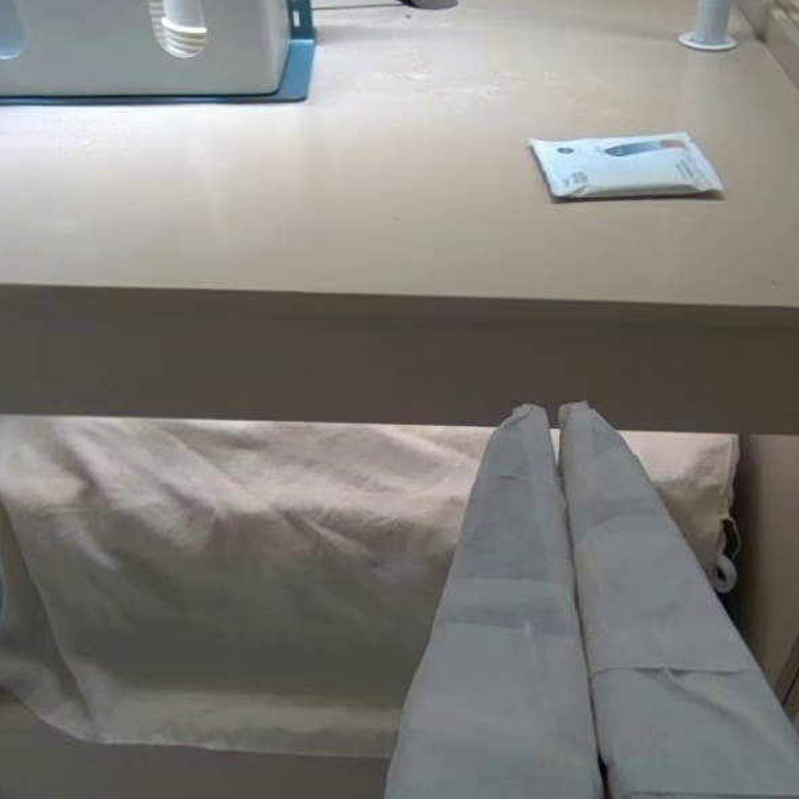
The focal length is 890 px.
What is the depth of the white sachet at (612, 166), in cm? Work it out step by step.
True size ≈ 12.3 cm
Endpoints: (543, 170), (708, 162)
Size in the image = √((708 - 543)² + (170 - 162)²) = 165 px
Depth = focal length × true size / size in the image = 890 × 12.3 / 165 = 66.3 cm
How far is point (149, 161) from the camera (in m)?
0.651
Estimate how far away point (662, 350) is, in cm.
54.7
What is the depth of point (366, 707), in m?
0.890
